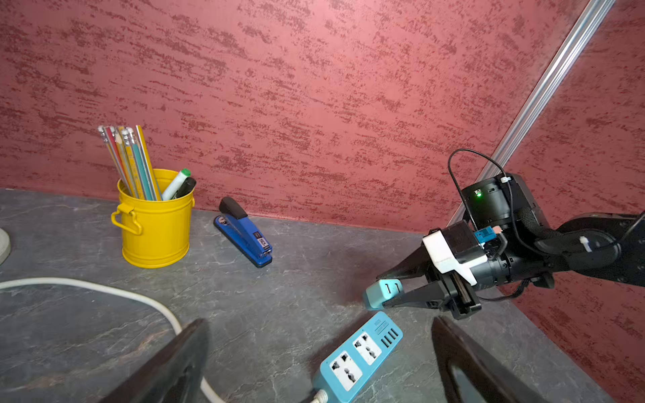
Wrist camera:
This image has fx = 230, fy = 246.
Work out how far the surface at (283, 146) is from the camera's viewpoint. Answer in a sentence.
The estimated depth of the surface at (283, 146) from the camera is 20.0 in.
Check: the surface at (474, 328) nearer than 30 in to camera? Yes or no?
yes
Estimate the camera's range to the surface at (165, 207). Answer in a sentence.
Seen from the camera, the surface at (165, 207) lies at a depth of 12.3 in.
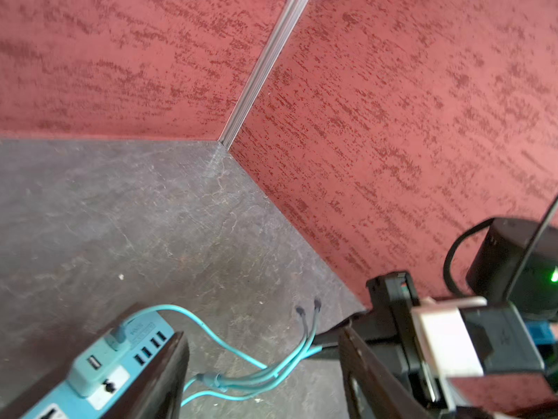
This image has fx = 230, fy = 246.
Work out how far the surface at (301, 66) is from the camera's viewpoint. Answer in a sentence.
The estimated depth of the surface at (301, 66) from the camera is 25.6 in.
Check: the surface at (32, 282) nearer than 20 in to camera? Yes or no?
yes
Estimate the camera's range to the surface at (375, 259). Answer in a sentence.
Seen from the camera, the surface at (375, 259) lies at a depth of 26.2 in.
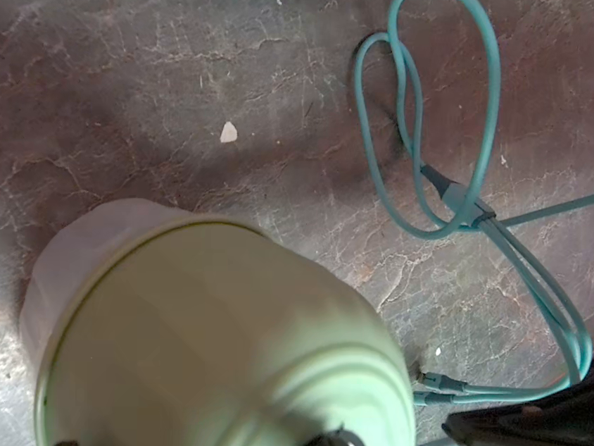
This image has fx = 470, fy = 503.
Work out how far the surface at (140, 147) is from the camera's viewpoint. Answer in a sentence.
The estimated depth of the surface at (140, 147) from the camera is 6.9 in.
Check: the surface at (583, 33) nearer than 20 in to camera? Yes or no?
yes
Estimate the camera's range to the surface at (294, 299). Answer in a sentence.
Seen from the camera, the surface at (294, 299) lies at a depth of 4.0 in.
